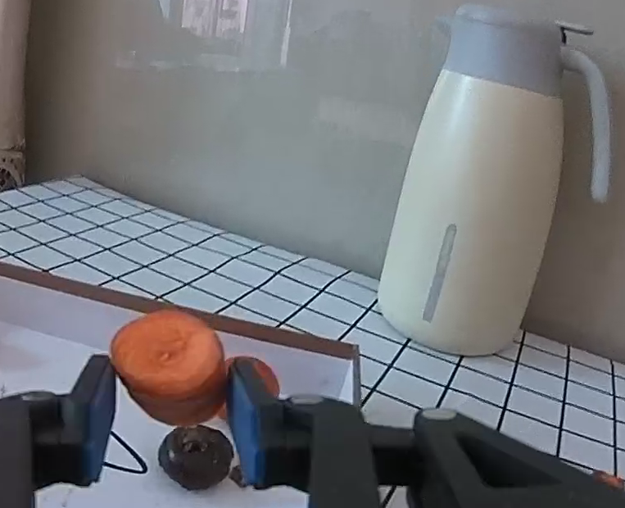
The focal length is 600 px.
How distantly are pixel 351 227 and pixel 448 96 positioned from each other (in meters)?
0.20

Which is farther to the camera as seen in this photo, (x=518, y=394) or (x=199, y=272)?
(x=199, y=272)

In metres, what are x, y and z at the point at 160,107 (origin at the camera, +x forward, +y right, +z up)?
(0.691, -0.176, 0.173)

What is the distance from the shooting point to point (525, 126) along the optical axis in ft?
1.44

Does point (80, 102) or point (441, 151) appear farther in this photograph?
point (80, 102)

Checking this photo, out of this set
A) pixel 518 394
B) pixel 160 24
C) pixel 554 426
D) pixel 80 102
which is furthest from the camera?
pixel 80 102

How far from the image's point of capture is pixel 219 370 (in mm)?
137

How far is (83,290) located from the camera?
0.38 metres

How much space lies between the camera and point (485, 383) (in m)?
0.46

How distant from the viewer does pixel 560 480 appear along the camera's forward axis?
75 millimetres

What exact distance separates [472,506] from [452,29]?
0.46m

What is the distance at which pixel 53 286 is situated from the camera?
38.1 centimetres

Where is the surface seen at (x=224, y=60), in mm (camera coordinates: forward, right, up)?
(645, -92, 213)

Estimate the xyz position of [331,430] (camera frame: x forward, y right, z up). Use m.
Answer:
(0.092, 0.004, -0.027)

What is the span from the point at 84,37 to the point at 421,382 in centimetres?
59.0

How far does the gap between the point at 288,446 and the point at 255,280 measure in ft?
1.50

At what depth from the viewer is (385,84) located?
0.58 metres

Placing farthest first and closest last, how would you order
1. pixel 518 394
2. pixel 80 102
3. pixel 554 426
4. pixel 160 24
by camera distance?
pixel 80 102 → pixel 160 24 → pixel 518 394 → pixel 554 426

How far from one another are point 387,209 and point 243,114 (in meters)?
0.19

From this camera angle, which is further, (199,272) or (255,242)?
(255,242)

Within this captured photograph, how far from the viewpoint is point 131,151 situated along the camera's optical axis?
2.375 feet

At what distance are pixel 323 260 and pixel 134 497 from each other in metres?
0.40

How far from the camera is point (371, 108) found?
1.947ft
